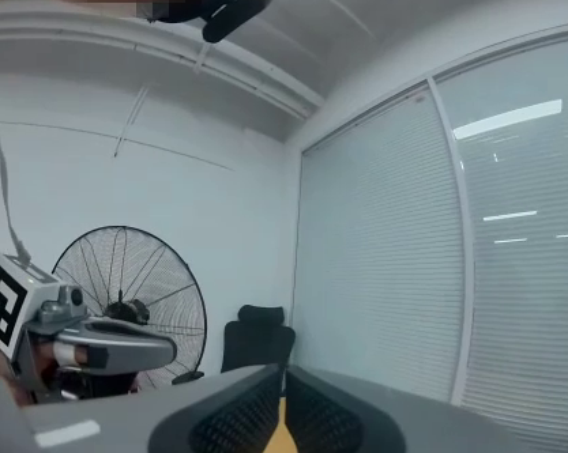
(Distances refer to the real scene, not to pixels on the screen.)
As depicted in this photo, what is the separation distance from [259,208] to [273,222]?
165 millimetres

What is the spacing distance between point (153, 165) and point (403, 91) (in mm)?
1684

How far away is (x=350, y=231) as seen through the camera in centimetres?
117.3

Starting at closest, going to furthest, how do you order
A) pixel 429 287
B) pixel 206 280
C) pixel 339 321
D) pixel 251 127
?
pixel 429 287
pixel 339 321
pixel 206 280
pixel 251 127

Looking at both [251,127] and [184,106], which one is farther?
[251,127]

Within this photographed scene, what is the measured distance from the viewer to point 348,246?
3.816 feet

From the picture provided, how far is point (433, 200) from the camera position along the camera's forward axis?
817mm

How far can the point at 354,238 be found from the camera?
1136mm

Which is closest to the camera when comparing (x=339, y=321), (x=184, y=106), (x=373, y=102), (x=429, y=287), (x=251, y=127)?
(x=429, y=287)

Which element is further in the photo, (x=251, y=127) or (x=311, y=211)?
(x=251, y=127)

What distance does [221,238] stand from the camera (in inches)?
59.69

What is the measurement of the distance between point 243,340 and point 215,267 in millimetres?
576

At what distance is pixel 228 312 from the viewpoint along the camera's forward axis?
142.5cm

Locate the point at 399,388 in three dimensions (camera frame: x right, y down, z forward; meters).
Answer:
(0.531, 0.702, 0.667)

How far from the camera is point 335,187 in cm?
136.9

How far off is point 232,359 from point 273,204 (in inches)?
50.96

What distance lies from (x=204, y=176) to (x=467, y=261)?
1.69 meters

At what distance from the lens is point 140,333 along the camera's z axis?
0.14 meters

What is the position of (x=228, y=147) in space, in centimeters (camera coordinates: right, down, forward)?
(-46.9, -68.3, 172.2)

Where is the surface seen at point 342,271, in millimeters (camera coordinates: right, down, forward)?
(341, 254, 1145)

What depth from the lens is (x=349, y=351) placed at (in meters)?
0.95

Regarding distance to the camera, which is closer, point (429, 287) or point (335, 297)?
point (429, 287)

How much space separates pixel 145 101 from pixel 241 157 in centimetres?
93.6
